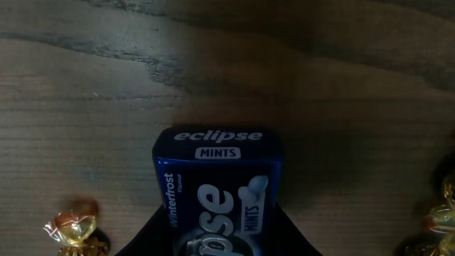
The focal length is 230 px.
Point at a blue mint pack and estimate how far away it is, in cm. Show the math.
Pixel: (218, 163)
Endpoints: (161, 191), (277, 191)
Apparent span = 277 − 161 = 116 px
Actual span ≈ 3.4 cm
Distance from the camera = focal length × actual span ÷ apparent span = 230 × 3.4 ÷ 116 = 6.7 cm
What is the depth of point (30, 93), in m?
0.082
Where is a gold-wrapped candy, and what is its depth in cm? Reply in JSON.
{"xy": [72, 227], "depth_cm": 9.8}
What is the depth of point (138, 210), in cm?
10.4
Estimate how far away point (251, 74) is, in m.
0.078
